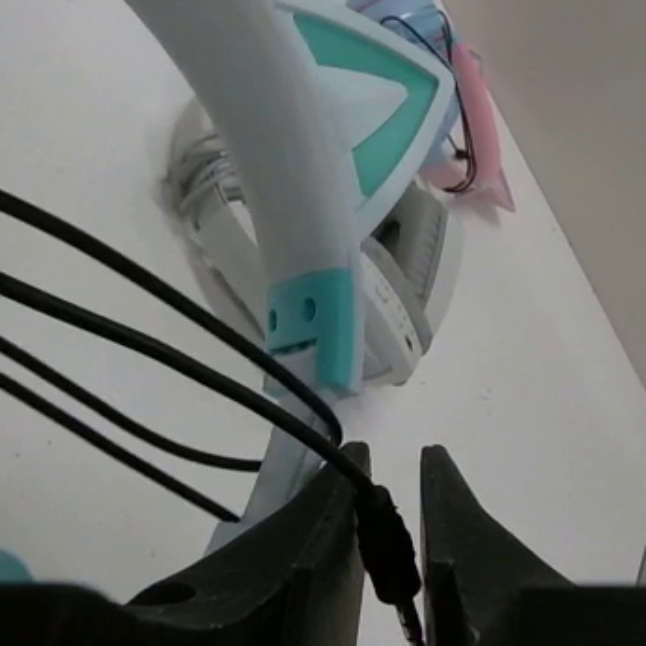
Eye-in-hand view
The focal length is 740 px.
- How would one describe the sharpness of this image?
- Somewhat soft and grainy
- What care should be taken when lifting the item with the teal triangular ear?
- Grip its curved band gently and avoid snagging or pulling the nearby cables.
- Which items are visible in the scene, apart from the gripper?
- Headphones, black cables, a pink and blue item
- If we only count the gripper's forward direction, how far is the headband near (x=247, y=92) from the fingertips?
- Approx. 43 millimetres
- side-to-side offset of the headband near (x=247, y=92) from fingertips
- 26 millimetres left
